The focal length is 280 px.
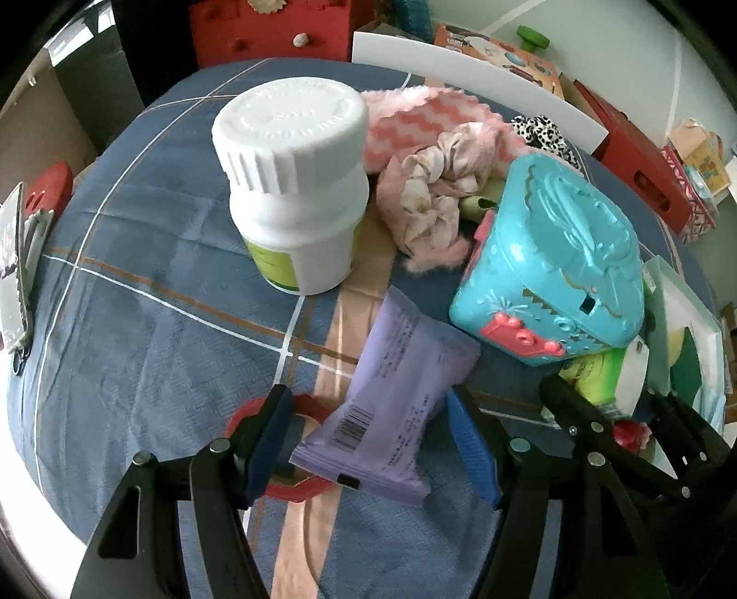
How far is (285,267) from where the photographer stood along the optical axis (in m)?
0.116

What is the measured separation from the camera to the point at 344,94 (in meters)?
0.071

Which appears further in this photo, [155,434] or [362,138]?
[155,434]

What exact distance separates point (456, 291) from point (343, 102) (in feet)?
0.399

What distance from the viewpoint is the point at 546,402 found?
0.126 m

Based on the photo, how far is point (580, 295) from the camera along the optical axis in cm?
7.7

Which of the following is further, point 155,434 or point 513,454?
point 155,434

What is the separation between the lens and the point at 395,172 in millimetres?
142

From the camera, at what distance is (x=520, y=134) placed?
0.670ft

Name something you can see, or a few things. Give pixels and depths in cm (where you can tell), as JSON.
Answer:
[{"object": "purple soft packet", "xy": [406, 387]}, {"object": "pink zigzag cloth", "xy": [414, 115], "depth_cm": 12.0}, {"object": "white bottle", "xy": [300, 184], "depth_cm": 7.4}, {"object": "red ring", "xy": [313, 406]}, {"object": "pale scrunchie", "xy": [433, 194], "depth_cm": 14.8}]

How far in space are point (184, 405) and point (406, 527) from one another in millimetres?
134

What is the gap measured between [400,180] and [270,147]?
0.097m

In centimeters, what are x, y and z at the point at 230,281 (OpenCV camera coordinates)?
(-7.9, -2.0, 14.9)

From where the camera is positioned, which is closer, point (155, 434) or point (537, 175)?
point (537, 175)

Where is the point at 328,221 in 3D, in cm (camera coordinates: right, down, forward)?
(-1.4, -3.4, 9.6)

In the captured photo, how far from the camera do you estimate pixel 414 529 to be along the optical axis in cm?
11.6

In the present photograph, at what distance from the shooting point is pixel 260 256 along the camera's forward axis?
112 mm

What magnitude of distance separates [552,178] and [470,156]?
0.055 metres
